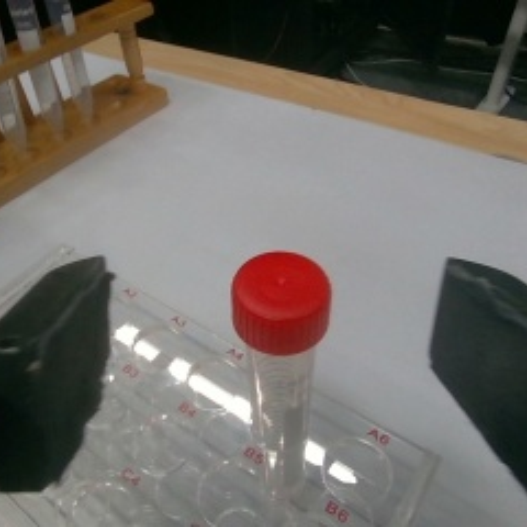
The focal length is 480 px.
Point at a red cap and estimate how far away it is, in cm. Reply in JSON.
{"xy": [279, 290], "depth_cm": 9.7}
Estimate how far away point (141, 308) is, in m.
0.17
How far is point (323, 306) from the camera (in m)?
0.10
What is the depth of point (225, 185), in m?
0.34
